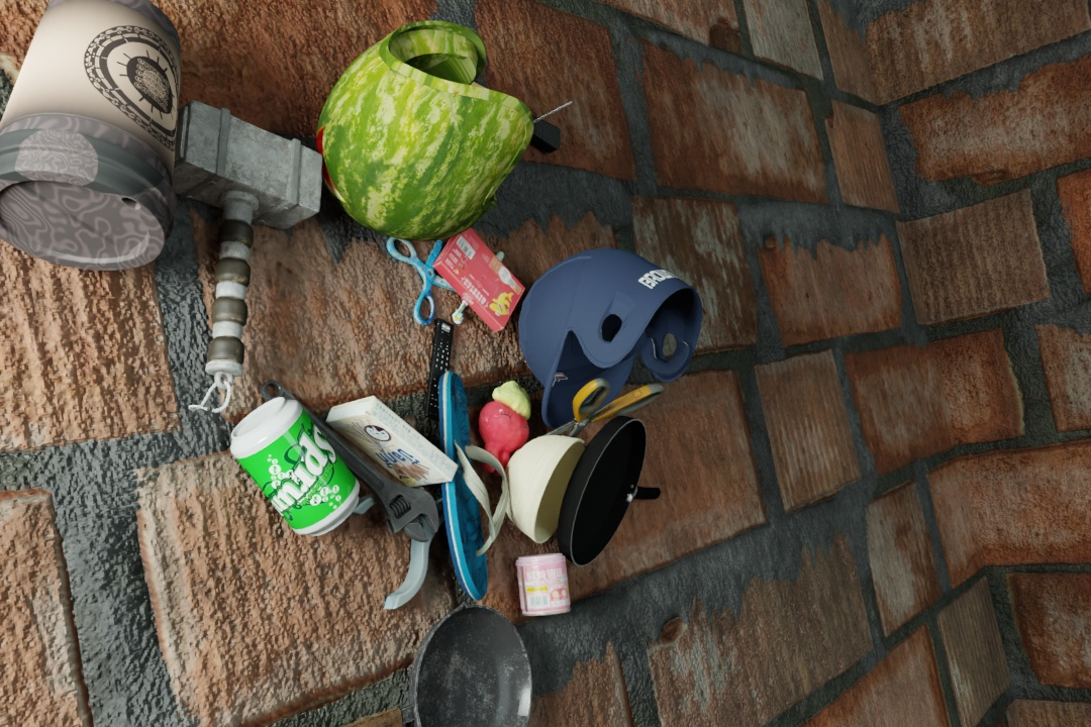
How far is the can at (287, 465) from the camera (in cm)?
99.8
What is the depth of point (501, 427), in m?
1.248
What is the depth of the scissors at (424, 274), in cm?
124.3
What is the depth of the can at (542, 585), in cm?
125.0
